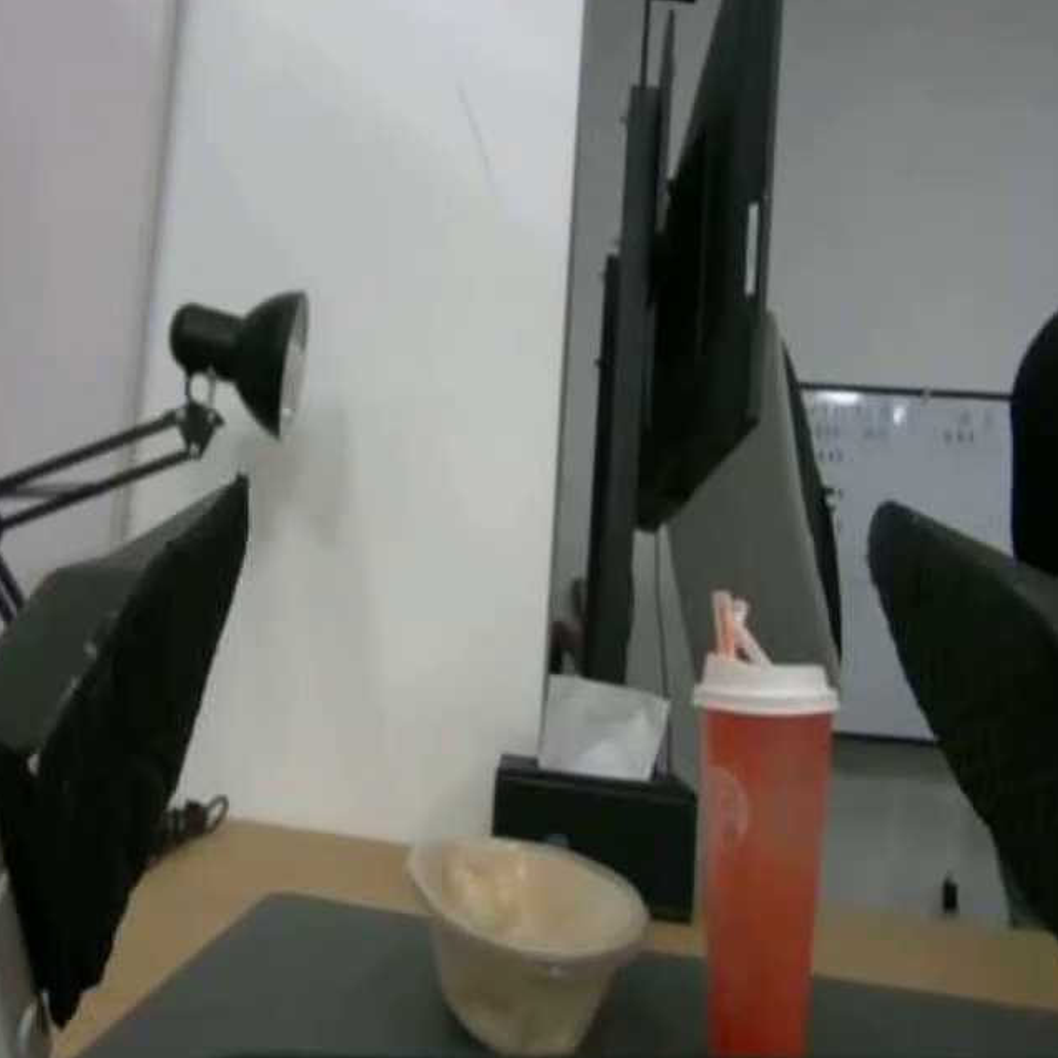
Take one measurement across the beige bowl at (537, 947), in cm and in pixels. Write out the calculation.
Actual span ≈ 12.4 cm
Edges: (434, 947), (638, 947)
Apparent span = 638 - 434 = 204 px
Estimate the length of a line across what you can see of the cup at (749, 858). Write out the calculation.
Actual span ≈ 6.7 cm
Edges: (703, 854), (817, 865)
Apparent span = sqrt((817 - 703)^2 + (865 - 854)^2) = 115 px
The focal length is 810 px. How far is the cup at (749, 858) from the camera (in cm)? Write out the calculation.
Distance = focal length * actual span / apparent span = 810 * 6.7 / 115 = 47.2 cm
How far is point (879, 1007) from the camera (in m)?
0.62
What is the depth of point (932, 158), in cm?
309.0
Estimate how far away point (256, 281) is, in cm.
102.4
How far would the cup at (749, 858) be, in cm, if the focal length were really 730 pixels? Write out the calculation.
Distance = focal length * actual span / apparent span = 730 * 6.7 / 115 = 42.5 cm
